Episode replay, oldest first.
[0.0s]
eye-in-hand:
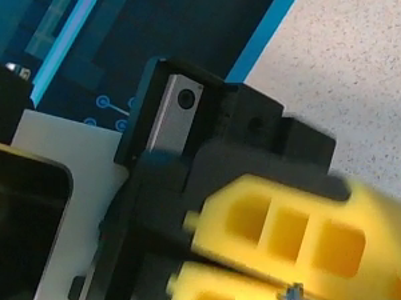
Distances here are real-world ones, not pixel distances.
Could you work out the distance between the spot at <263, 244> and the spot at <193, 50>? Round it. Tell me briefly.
Straight line: 0.67 metres.

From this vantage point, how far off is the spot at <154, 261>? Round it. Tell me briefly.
0.14 metres or so.

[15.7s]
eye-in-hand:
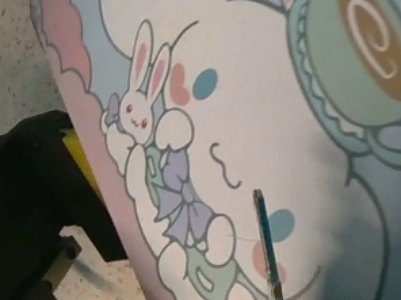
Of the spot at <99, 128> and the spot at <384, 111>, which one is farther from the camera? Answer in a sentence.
The farther one is the spot at <99, 128>.

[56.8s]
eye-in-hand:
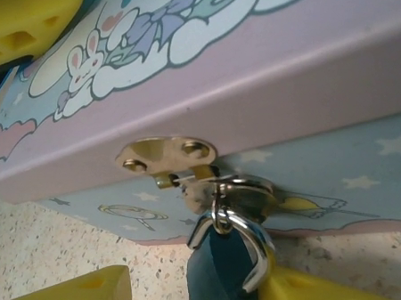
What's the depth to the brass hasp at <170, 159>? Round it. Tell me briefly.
Depth: 0.07 metres.

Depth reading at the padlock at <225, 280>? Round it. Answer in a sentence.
It's about 0.08 metres away.

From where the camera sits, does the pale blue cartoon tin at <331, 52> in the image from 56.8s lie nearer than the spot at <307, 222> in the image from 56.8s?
Yes

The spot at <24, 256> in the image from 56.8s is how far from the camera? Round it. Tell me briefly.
Depth: 0.22 metres.

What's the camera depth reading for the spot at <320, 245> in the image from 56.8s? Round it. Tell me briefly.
Depth: 0.11 metres.

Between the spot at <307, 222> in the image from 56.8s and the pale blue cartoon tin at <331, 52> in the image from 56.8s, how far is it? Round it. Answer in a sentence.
It comes to 0.07 metres.

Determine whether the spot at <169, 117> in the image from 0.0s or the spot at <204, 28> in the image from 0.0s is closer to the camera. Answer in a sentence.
The closer one is the spot at <169, 117> in the image from 0.0s.

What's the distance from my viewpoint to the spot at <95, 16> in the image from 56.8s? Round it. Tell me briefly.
Looks like 0.10 metres.

